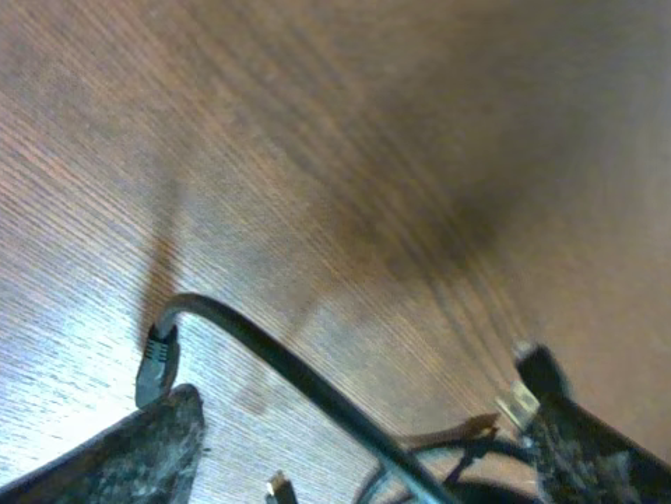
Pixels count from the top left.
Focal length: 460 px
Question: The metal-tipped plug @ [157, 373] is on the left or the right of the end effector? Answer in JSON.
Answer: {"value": "left"}

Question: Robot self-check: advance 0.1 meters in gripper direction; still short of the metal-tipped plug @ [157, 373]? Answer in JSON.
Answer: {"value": false}

